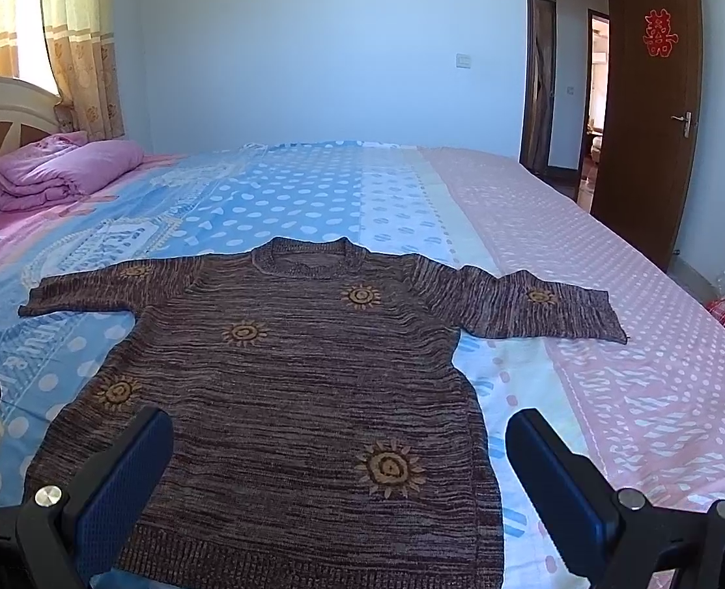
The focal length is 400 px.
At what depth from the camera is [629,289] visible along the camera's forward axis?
558 mm

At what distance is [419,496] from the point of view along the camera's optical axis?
0.918 ft

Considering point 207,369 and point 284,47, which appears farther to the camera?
point 284,47

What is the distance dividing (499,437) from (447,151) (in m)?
1.363

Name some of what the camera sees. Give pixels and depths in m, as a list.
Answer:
- door (654, 108): 1.813 m
- ribbed hem (309, 576): 0.226 m

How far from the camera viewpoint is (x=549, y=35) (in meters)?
3.170

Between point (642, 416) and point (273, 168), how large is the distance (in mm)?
1129

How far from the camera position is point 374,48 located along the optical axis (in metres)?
2.068

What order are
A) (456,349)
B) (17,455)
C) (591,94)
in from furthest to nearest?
1. (591,94)
2. (456,349)
3. (17,455)

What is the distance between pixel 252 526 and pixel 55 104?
72.00 inches

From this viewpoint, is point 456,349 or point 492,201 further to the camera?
point 492,201

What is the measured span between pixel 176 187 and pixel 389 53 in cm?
171.3

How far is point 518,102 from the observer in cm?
220.6

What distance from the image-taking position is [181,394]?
35.2cm

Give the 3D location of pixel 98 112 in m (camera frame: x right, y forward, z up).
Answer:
(-1.273, 1.496, 0.900)

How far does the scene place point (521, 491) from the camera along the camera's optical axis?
0.921 feet

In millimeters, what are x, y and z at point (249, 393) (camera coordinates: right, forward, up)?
(-105, 358, -93)

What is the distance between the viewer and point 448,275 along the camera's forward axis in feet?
1.833
